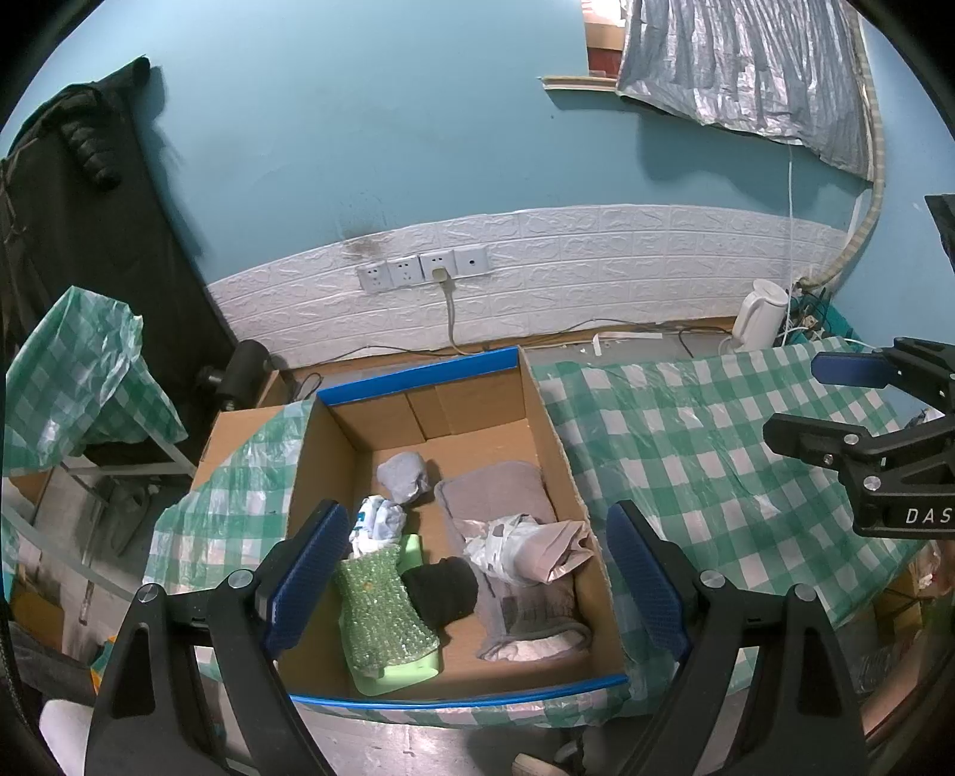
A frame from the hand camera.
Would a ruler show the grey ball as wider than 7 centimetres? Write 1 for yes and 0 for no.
0
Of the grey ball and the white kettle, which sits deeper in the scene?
The white kettle
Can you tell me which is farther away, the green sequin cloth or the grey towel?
The grey towel
